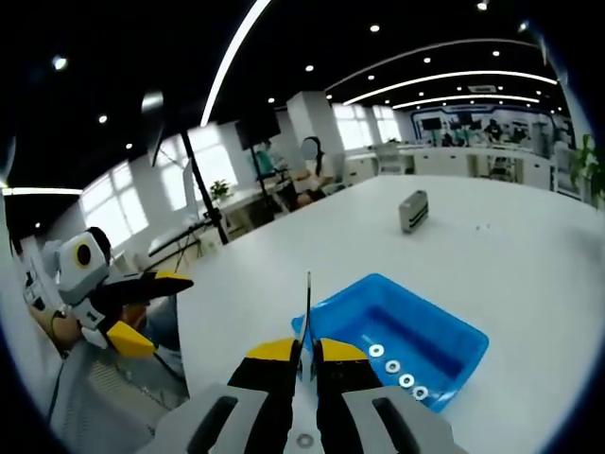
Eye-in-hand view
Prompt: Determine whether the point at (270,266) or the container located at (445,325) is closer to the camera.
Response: the container located at (445,325)

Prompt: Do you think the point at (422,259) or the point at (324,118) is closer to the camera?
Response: the point at (422,259)

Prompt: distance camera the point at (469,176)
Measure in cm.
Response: 172.7 centimeters

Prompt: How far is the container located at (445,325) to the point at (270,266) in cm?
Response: 37.4 centimeters

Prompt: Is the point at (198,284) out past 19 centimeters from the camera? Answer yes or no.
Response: yes

